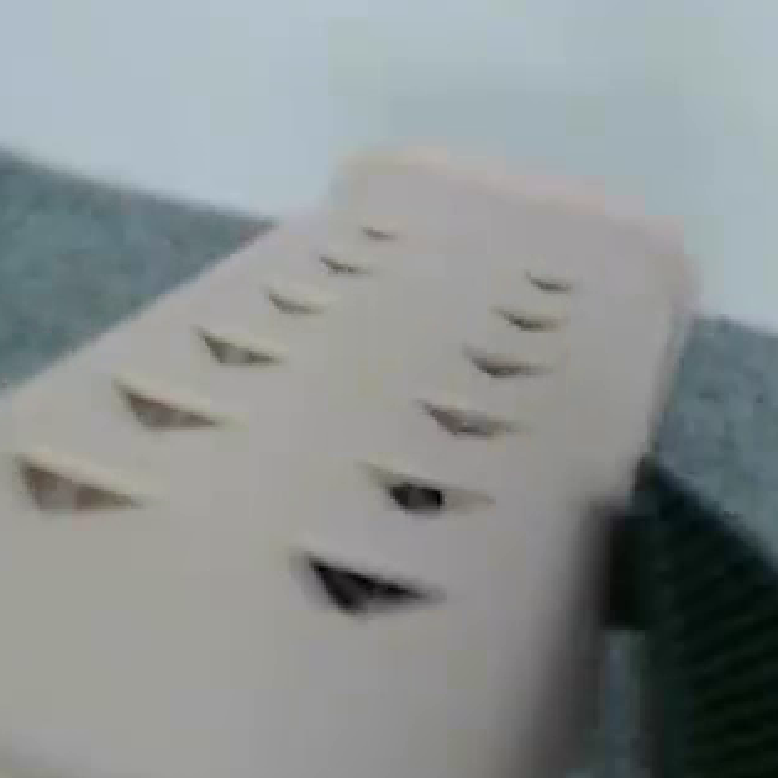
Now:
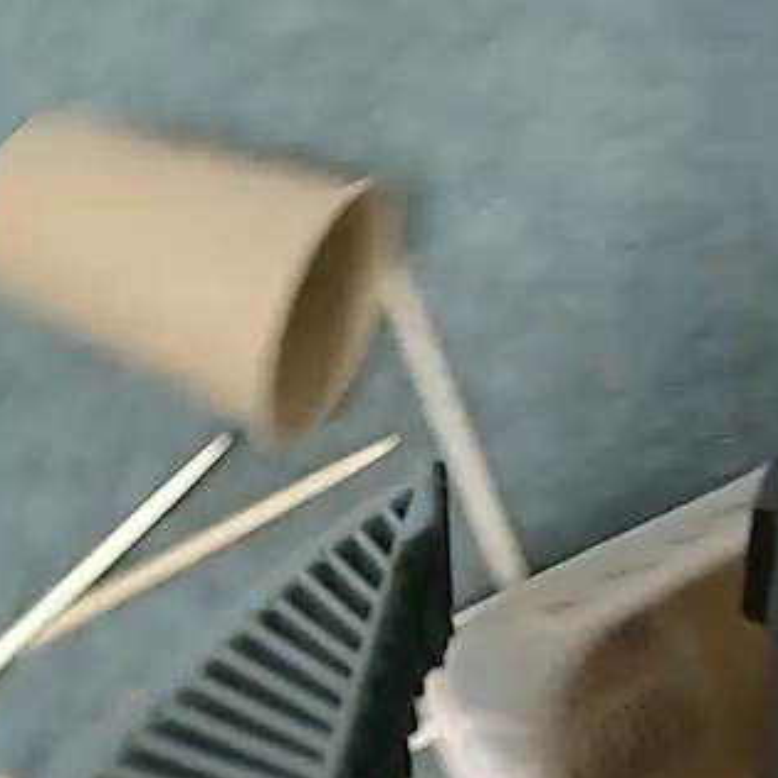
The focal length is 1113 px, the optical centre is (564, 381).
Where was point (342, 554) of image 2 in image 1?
on the gripper
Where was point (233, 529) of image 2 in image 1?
out of view
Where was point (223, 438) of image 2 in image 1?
out of view
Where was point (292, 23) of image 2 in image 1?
out of view
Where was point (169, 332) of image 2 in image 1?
out of view
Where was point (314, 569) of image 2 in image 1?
on the gripper
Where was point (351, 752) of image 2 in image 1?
on the gripper
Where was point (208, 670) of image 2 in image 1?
on the gripper
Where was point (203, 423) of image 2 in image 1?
out of view
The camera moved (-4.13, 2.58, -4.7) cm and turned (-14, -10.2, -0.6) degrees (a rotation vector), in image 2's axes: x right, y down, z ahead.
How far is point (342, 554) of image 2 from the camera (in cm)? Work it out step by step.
In image 1: it moves with the camera, so can't triangulate
Estimated depth ~ 11.4 cm
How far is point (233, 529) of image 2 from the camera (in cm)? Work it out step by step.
In image 1: out of view, so can't triangulate
Estimated depth ~ 30.6 cm
